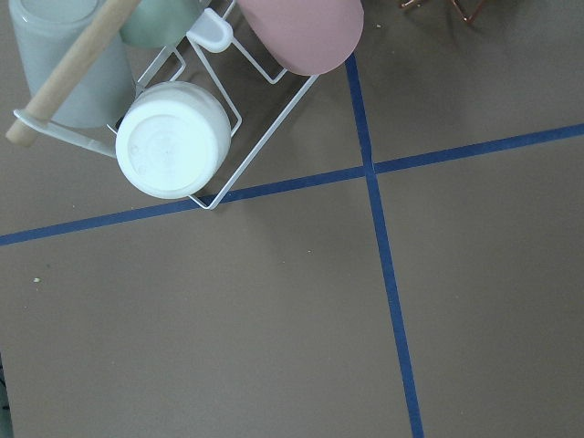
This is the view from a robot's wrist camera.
how far apart the spot at pixel x=66, y=246 and the spot at pixel x=168, y=364
Give it in cm. Roughly is fine. Approx. 15 centimetres.
If you measured straight from the spot at pixel x=65, y=205 to the spot at pixel x=91, y=304 with a ruler, what would you get? Give it in cm. Roughly is fine. Approx. 10 centimetres.
Estimate how far from the lens the spot at pixel x=320, y=274 is. Give it in cm. Roughly is fine. Approx. 39 centimetres.
Tell me the distance from the camera to the spot at pixel x=91, y=304. Give it in cm. Roughly is fine. Approx. 41 centimetres.
Tell me the distance from the viewpoint to the spot at pixel x=168, y=364. Give it in cm. Roughly is fine. Approx. 40 centimetres.
So how far away from us is the spot at pixel x=65, y=205 in this picture? Give it in cm. Roughly is fine. Approx. 42 centimetres.
How far does the spot at pixel x=66, y=246 lie from the point of view of this shot? Give it in cm. Roughly is fine. Approx. 42 centimetres.
From this vantage point, how far off is the spot at pixel x=508, y=252? Give it in cm. Roughly is fine. Approx. 37 centimetres.
